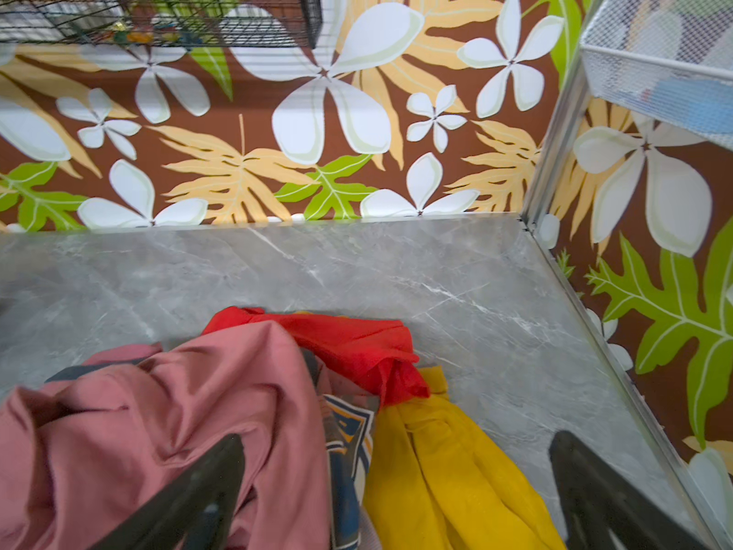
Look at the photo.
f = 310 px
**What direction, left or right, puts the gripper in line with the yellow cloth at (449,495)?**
Right

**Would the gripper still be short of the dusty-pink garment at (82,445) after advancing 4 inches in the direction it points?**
No

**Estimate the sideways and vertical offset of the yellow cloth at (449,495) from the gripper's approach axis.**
1.9 inches to the right, 7.3 inches down

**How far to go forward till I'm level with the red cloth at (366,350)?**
6.7 inches

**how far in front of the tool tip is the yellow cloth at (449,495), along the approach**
3.6 inches

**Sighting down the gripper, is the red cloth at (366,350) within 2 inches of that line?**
No

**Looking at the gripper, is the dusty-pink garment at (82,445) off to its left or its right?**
Left

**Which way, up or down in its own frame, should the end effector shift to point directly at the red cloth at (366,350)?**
Down

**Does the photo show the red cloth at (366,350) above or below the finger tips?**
Above

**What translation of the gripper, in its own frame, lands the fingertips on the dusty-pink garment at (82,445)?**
6.6 inches to the left, 2.6 inches down, 2.0 inches forward

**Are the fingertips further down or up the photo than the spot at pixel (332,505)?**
Up

